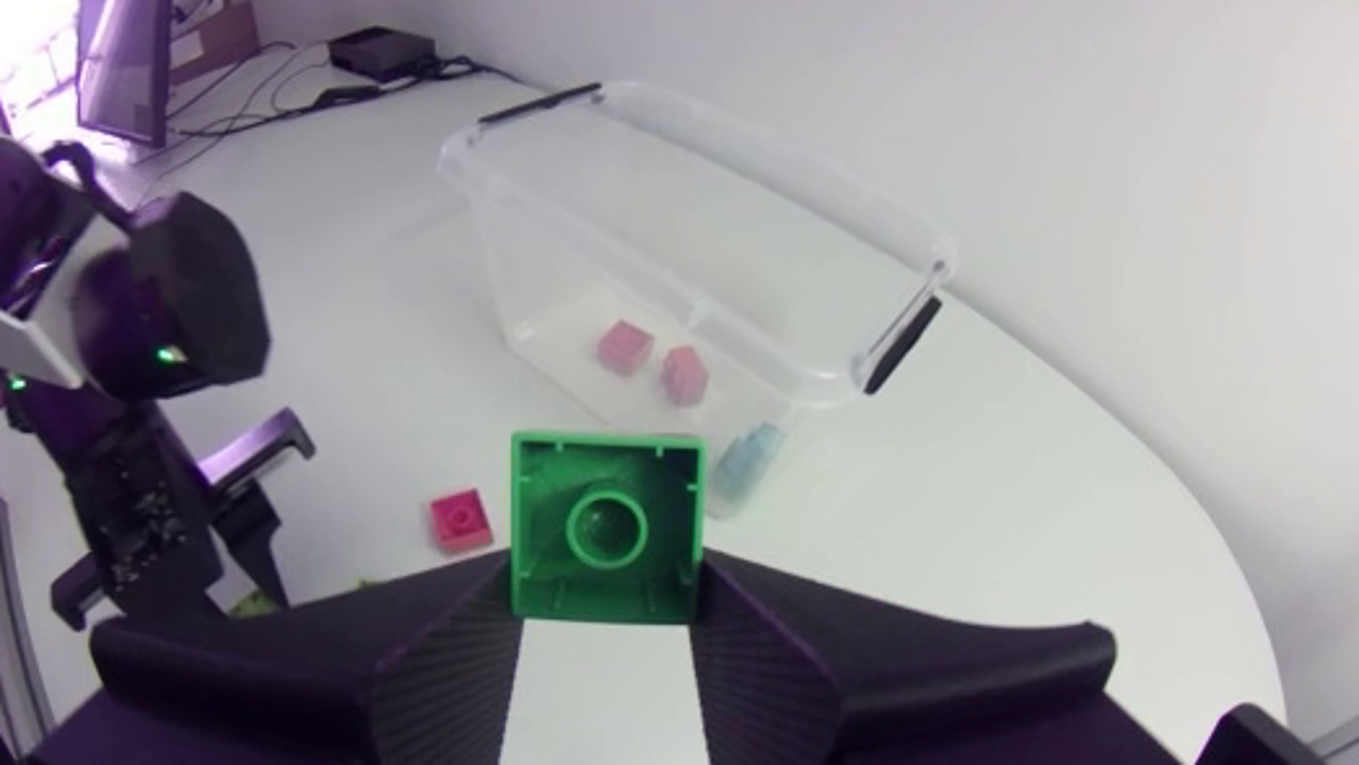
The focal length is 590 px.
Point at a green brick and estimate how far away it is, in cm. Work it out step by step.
Pixel: (610, 488)
Opposite edges: (515, 525), (702, 531)
Size in pixels = sqrt((702 - 515)^2 + (531 - 525)^2) = 187 px
Actual size: about 3.2 cm
Distance = focal length * actual size / size in pixels = 590 * 3.2 / 187 = 10.1 cm
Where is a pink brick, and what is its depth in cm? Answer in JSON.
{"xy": [626, 343], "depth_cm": 32.4}
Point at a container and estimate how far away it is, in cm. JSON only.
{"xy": [678, 239], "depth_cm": 46.5}
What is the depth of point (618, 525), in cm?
10.1
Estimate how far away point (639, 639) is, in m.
0.327
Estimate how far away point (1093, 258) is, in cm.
42.3
